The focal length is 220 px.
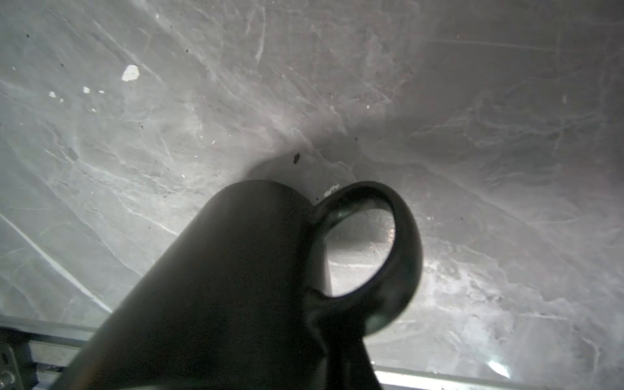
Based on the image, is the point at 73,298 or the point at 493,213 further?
the point at 73,298

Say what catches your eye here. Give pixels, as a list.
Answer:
- black mug (236, 270)

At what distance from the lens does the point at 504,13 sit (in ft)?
0.37

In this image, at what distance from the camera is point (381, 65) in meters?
0.12

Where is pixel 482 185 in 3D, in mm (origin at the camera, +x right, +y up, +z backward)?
(93, 2, -132)

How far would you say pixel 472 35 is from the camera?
11.7cm

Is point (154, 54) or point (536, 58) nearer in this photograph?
point (536, 58)

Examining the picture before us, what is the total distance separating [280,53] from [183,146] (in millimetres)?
86

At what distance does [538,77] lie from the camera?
118 millimetres

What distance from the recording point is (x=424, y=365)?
0.525 feet

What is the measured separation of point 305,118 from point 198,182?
8.6 centimetres

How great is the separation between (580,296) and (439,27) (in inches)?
7.03

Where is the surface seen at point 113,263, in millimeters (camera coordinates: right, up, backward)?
(-168, -55, -172)

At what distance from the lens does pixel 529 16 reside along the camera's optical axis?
11.3 cm

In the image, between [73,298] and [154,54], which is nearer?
[154,54]

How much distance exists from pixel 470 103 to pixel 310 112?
0.299ft

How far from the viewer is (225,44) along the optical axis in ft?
0.43

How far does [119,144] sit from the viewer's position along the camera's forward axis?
0.15 m
